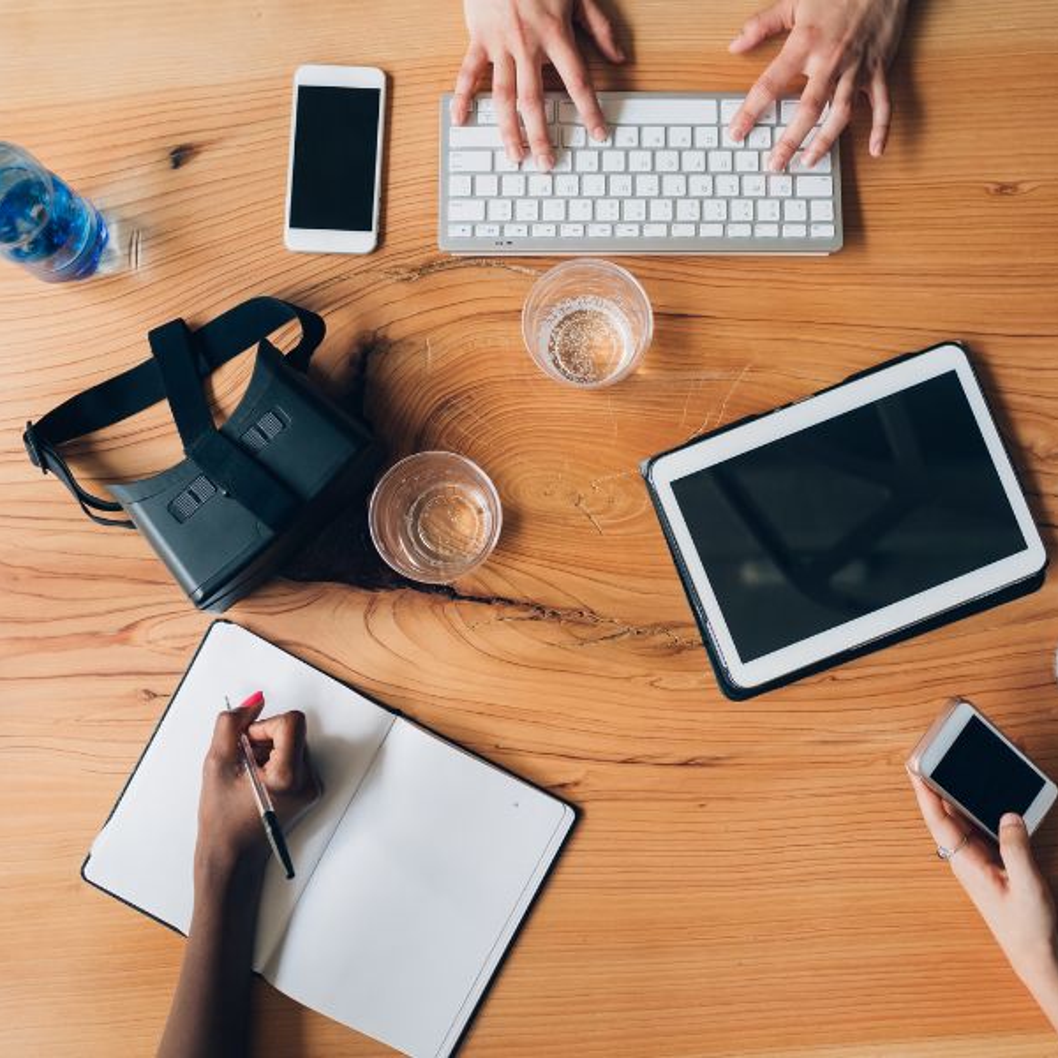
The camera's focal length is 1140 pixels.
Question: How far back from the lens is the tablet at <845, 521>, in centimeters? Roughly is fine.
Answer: 78 centimeters from the camera.

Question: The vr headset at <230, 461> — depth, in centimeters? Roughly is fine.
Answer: The vr headset at <230, 461> sits about 73 centimeters away.

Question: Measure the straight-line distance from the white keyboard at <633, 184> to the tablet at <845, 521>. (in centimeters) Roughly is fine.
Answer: ~28 centimeters

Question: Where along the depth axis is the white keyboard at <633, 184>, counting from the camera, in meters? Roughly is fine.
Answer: That's 0.80 meters.

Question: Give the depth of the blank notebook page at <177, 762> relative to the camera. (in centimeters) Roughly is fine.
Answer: Approximately 79 centimeters.

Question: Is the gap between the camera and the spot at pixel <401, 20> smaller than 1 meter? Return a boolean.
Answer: True

